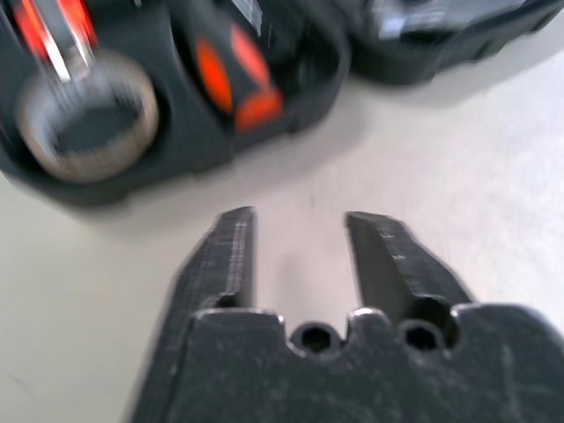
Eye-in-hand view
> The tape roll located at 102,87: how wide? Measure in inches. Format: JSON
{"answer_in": 2.0}
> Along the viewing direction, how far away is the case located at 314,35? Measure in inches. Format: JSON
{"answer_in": 6.2}
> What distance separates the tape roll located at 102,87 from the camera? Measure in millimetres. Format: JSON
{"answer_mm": 144}
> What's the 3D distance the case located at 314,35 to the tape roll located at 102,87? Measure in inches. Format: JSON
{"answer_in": 3.7}
